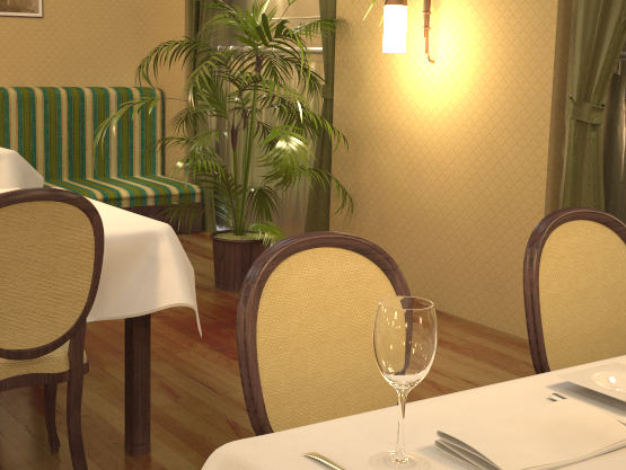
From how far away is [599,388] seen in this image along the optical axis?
168 cm

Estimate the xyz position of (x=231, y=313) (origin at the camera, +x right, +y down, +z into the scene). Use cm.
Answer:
(-41, 40, 506)

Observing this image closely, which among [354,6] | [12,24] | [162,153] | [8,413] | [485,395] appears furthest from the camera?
[162,153]

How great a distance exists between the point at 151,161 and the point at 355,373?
19.1ft

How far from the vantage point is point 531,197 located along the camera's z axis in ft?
15.3

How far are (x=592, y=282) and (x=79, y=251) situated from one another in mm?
1339

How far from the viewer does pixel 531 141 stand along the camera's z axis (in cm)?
465

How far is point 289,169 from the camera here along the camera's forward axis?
17.3 ft

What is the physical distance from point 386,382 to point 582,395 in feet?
1.60

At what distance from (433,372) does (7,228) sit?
220 centimetres

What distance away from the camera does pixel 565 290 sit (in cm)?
240

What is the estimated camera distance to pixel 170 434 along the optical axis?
3.46 metres

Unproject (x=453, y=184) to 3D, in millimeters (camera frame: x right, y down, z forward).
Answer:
(712, -258, 5092)

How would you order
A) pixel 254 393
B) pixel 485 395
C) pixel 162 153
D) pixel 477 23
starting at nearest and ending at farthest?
1. pixel 485 395
2. pixel 254 393
3. pixel 477 23
4. pixel 162 153

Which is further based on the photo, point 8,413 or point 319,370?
point 8,413

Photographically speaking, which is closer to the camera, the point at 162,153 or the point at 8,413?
the point at 8,413

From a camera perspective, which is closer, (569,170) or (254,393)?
(254,393)

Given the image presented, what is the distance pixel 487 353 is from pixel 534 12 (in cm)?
156

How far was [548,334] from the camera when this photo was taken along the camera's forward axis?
93.0 inches

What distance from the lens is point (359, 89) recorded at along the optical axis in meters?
5.66

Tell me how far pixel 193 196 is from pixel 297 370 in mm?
5310

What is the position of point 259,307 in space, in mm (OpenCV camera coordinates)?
(-102, 138, 1922)

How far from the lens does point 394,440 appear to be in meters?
1.48
